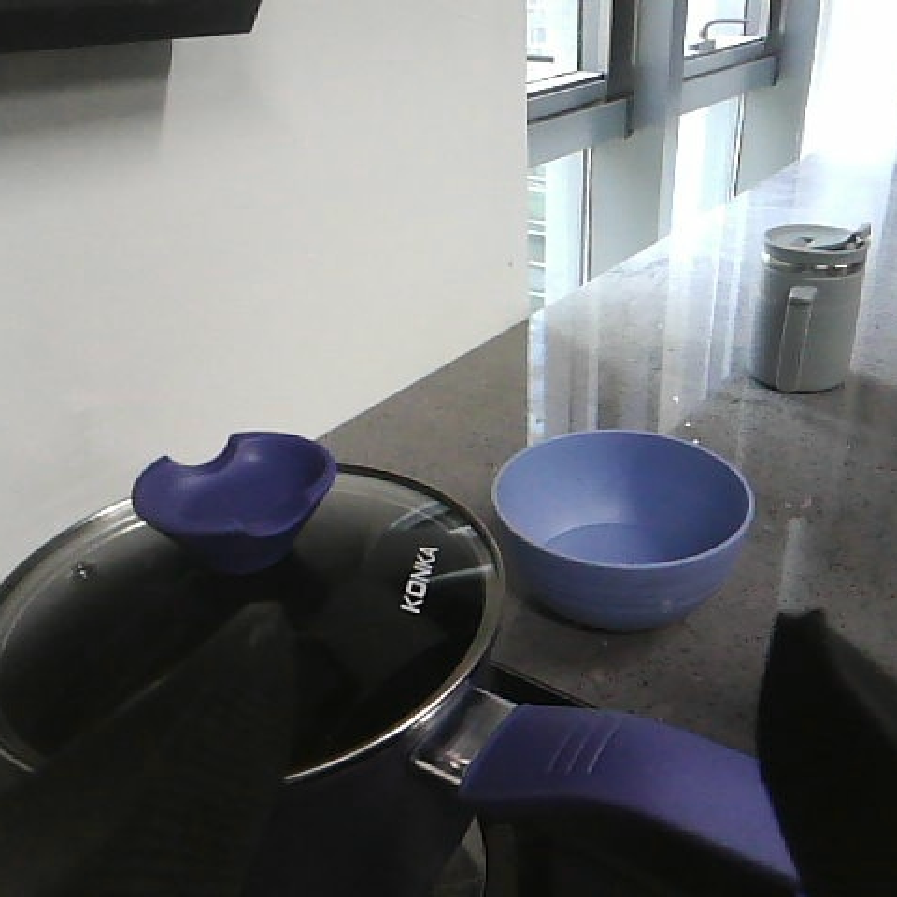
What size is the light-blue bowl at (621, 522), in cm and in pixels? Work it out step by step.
Actual size ≈ 13.4 cm
Opposite edges: (501, 529), (746, 529)
Size in pixels = 746 − 501 = 245 px
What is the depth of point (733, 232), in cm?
120.3
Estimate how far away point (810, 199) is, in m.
1.352
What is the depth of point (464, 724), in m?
0.281
